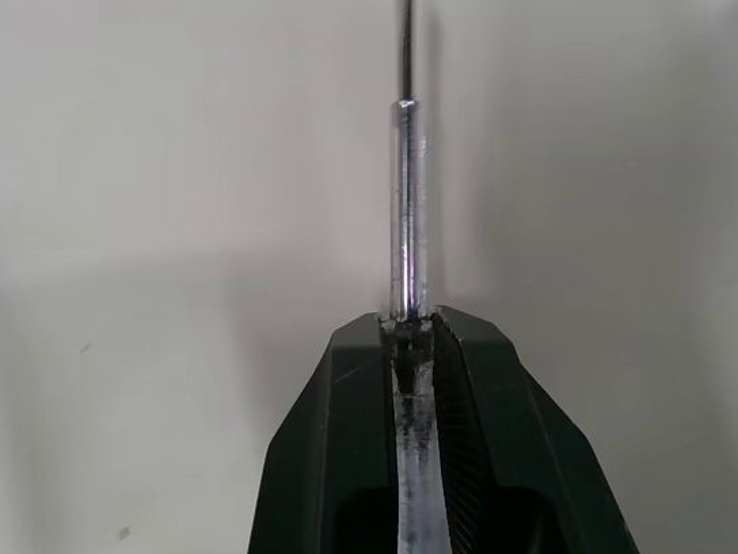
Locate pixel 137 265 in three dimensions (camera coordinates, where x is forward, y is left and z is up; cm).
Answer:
(10.7, 4.7, 0.2)

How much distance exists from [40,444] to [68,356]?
0.061 feet

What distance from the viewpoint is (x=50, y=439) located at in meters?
0.105

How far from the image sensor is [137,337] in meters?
0.106

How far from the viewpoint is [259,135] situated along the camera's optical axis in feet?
0.353

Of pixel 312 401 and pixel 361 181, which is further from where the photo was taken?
pixel 361 181

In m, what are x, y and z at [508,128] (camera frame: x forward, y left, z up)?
(0.109, -0.029, 0.030)

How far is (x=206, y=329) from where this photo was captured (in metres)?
0.106

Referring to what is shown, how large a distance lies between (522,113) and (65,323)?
103mm

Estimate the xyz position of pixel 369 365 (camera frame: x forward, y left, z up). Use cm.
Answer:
(7.4, 0.0, -1.2)

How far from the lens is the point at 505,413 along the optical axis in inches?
2.59

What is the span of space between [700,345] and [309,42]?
0.333 ft

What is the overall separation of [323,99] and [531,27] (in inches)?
1.80

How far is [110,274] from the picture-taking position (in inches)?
4.19

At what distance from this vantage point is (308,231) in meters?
0.107

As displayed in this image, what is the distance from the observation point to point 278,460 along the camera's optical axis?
2.52 inches

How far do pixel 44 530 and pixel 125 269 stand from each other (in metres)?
0.055

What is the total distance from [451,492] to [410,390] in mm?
24

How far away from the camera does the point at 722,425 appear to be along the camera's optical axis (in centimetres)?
10.9

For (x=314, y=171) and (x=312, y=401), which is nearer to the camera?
(x=312, y=401)
